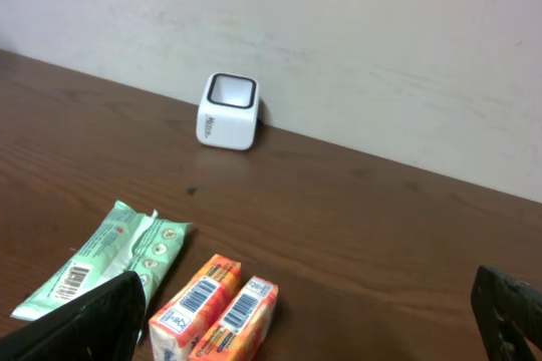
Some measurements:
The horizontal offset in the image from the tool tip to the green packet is 14.7 cm to the left.
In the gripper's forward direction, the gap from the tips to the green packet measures 16.1 cm.
